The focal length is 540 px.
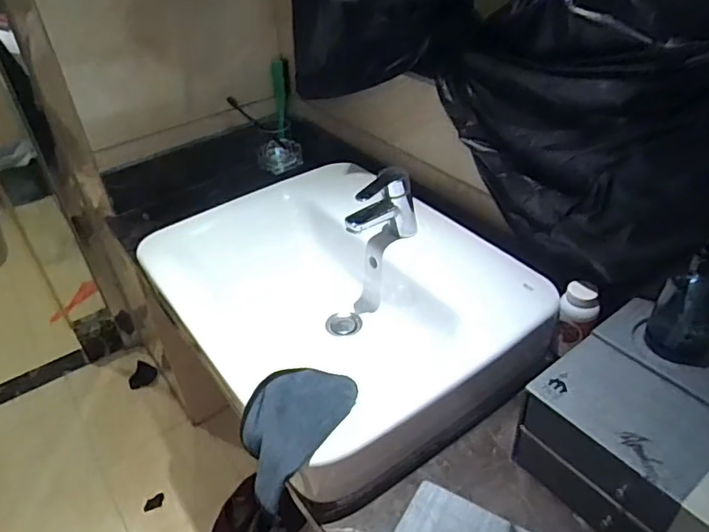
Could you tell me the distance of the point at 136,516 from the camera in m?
1.416

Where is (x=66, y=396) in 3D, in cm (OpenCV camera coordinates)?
(-91.6, 41.4, 173.2)

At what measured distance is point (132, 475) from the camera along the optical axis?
1.516 metres

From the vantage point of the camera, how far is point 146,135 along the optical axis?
113.6cm

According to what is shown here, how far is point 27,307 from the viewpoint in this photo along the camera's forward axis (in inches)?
78.15

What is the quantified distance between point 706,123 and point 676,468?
32.8 cm

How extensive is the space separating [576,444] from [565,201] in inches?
11.92

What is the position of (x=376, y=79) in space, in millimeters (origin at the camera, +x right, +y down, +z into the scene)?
(36, -305, 890)

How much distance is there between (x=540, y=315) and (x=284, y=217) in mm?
481

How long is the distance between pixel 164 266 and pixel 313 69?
44.8 cm

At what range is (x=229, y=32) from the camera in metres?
1.141

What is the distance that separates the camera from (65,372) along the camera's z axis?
1.785m

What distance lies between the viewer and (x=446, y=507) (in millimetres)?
546

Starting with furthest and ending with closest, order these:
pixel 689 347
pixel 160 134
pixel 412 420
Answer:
1. pixel 160 134
2. pixel 412 420
3. pixel 689 347

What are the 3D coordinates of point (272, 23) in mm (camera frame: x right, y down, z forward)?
(-176, -522, 1175)

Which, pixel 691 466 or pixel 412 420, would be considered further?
pixel 412 420

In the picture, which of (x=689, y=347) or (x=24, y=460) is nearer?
(x=689, y=347)

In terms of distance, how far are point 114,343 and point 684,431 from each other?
174.3cm

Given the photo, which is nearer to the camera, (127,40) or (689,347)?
(689,347)

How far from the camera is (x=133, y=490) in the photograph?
58.15 inches

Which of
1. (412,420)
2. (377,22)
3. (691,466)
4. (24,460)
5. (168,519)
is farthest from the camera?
(24,460)

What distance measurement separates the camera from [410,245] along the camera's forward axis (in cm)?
92.7

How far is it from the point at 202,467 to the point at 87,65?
3.446 feet
